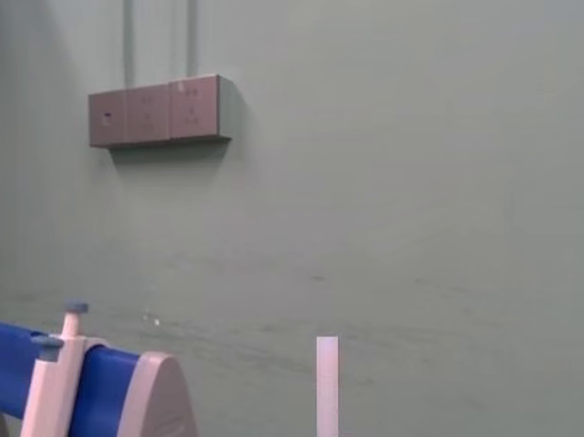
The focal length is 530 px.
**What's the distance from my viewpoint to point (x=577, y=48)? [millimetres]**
Depth: 584 millimetres.

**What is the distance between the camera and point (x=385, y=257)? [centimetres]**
67.9 centimetres.

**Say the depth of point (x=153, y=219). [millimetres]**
863 millimetres or so.

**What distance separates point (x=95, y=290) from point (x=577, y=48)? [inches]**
About 31.6 inches apart.

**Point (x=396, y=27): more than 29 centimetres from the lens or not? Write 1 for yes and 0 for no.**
1

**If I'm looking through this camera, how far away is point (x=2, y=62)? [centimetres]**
About 105.0 centimetres from the camera.

